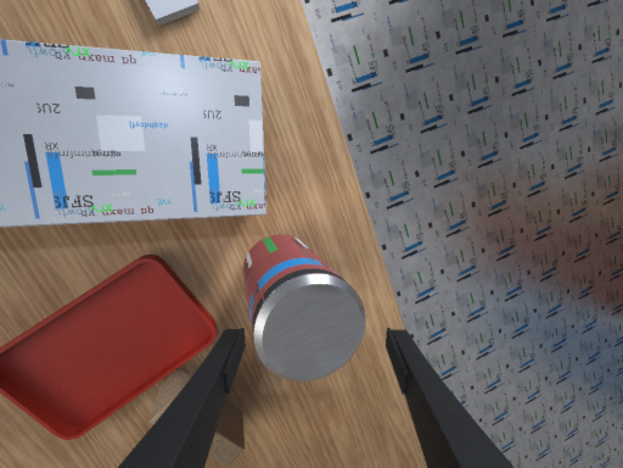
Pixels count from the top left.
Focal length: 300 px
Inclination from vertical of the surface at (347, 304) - 89 deg
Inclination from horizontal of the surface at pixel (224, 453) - 0 deg
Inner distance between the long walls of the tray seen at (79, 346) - 0.089 metres
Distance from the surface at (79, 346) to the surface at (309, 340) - 0.208 metres
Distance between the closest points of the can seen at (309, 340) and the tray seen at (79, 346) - 0.041 metres
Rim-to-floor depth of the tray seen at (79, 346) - 0.011 metres
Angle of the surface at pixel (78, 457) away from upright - 90 deg
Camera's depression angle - 71 deg
